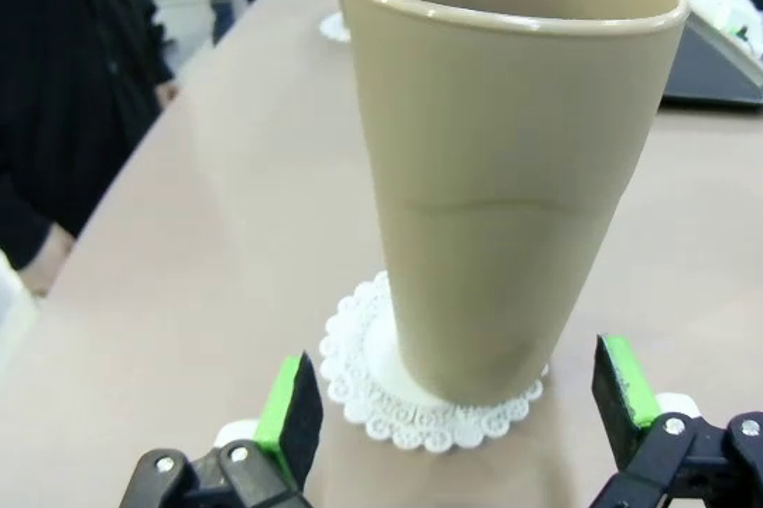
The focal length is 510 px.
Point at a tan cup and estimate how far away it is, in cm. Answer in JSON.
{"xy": [516, 54], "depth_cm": 8.5}
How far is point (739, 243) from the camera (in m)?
0.262
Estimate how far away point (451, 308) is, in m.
0.143
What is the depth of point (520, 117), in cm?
9.5
